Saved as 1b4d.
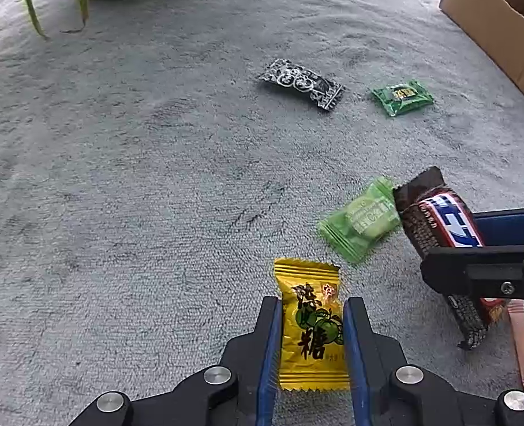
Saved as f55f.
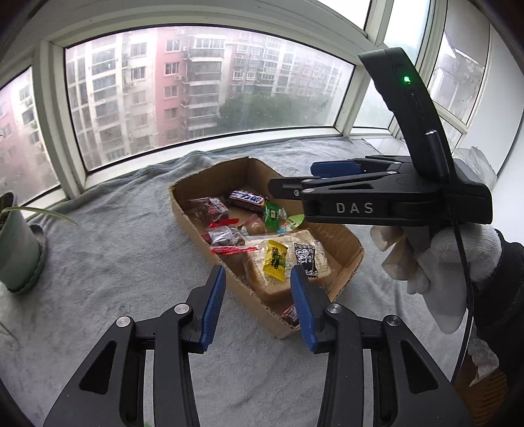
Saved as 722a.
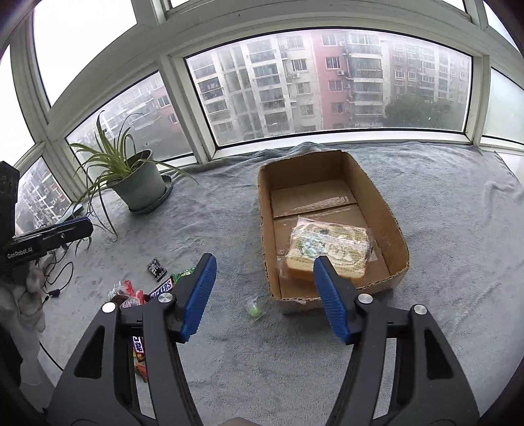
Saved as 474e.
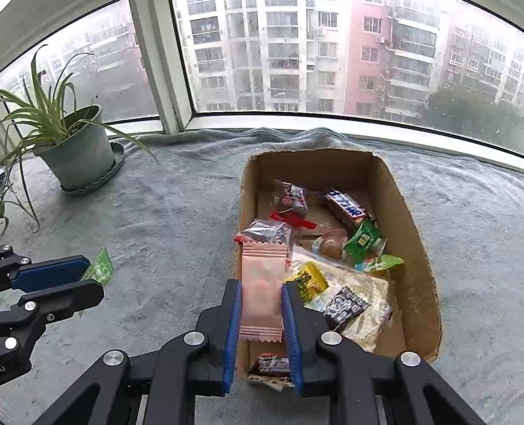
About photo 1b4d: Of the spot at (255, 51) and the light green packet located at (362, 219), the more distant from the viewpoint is the spot at (255, 51).
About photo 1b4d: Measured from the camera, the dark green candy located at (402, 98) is 21 cm away.
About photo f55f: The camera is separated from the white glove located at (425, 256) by 11 cm.
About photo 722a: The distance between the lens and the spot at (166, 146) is 58 cm.
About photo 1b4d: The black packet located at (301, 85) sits 20 cm from the camera.
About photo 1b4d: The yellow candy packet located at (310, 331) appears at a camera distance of 11 cm.
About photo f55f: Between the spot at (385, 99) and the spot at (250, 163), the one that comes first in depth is the spot at (385, 99).
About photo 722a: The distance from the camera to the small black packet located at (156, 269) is 32 cm.
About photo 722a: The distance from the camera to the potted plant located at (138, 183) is 42 cm.
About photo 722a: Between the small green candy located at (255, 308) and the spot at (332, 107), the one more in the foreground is the small green candy located at (255, 308).
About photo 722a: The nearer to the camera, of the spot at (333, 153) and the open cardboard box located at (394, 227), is the open cardboard box located at (394, 227).
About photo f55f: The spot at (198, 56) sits 30 cm from the camera.
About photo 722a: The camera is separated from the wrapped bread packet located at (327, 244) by 25 cm.
